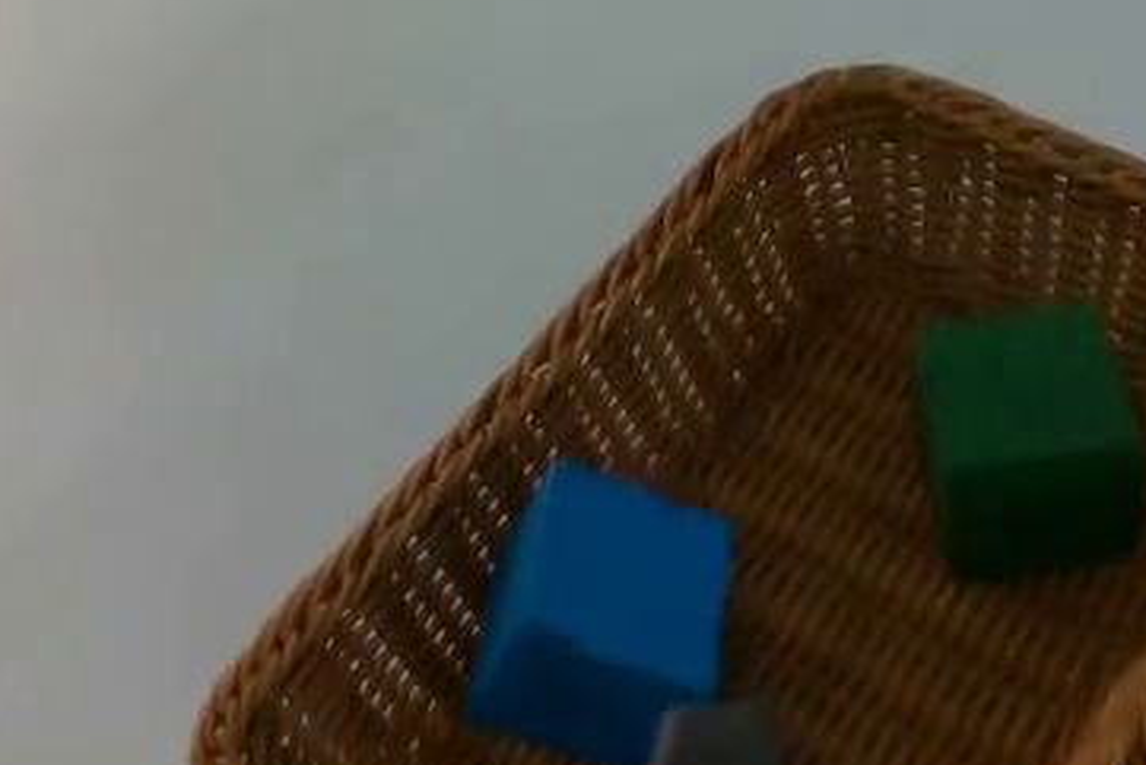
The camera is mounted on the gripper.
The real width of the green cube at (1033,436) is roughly 5.3 cm.
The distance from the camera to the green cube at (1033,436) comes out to 48.5 cm.
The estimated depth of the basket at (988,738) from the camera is 49.0 cm.
